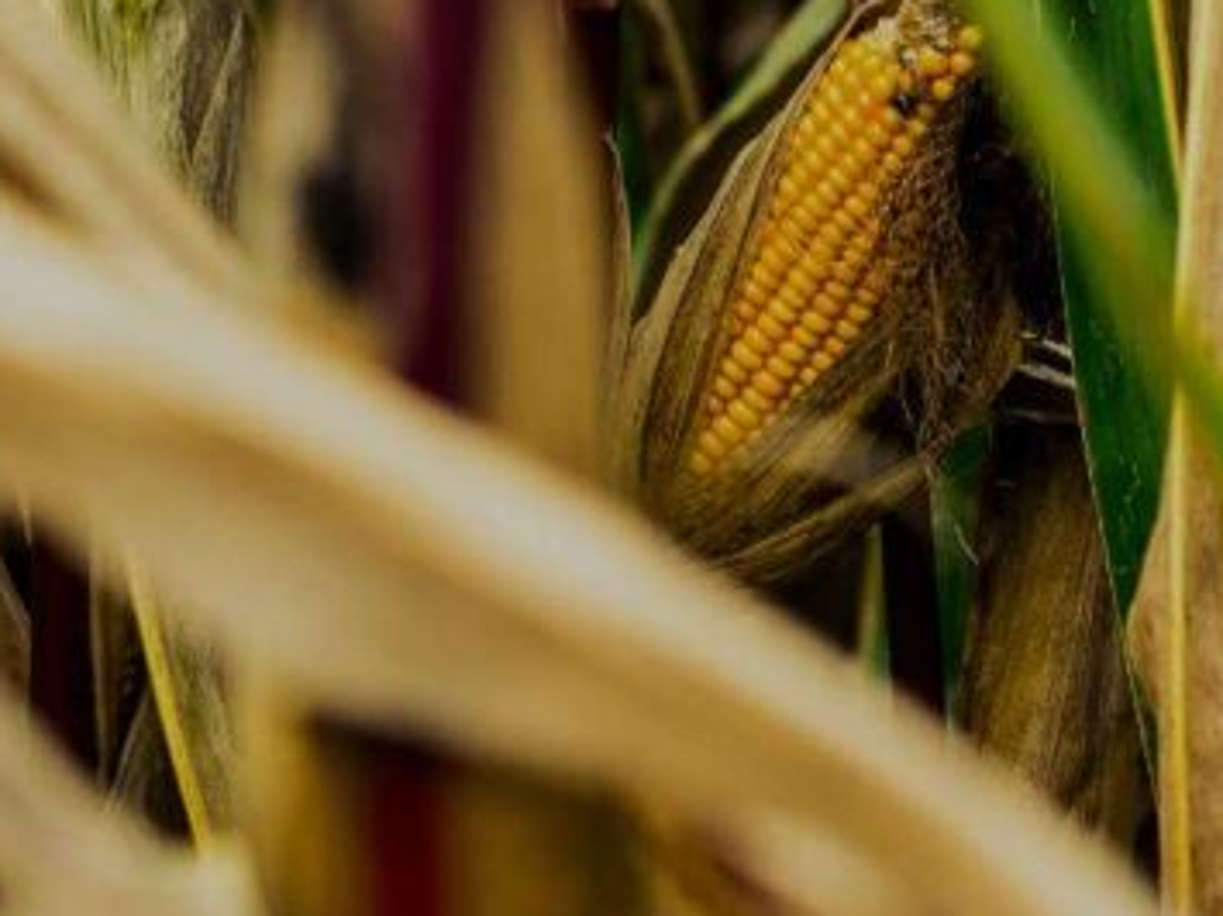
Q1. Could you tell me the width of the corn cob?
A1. 0.04 m

